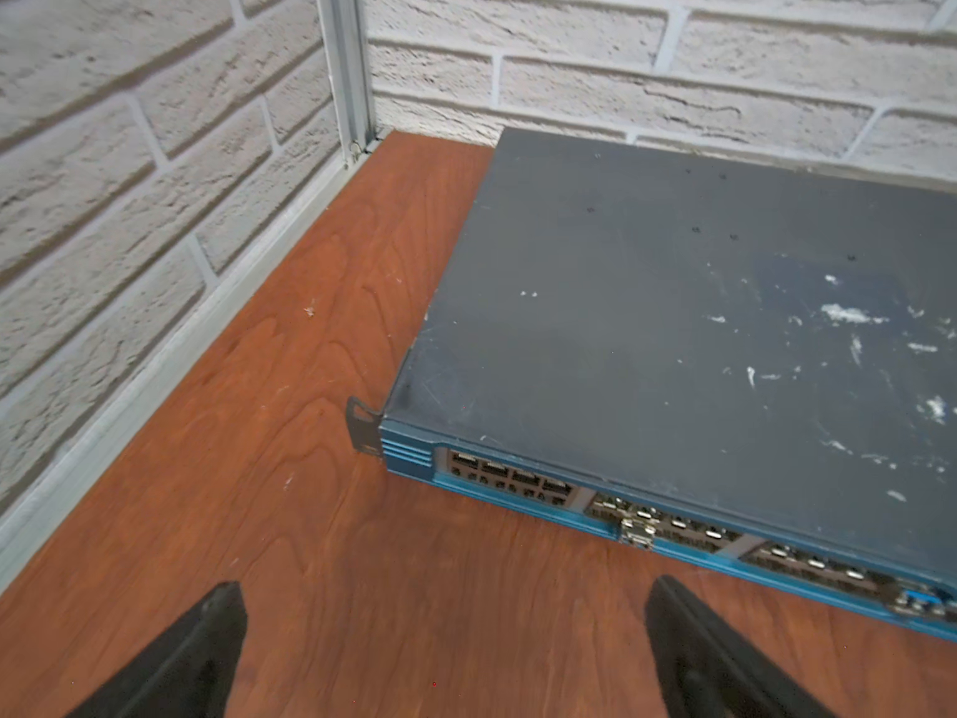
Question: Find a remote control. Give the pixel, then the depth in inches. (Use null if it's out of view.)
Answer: null

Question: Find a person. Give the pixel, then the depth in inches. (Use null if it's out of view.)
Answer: null

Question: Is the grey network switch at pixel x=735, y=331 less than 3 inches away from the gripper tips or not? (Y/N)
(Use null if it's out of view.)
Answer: N.

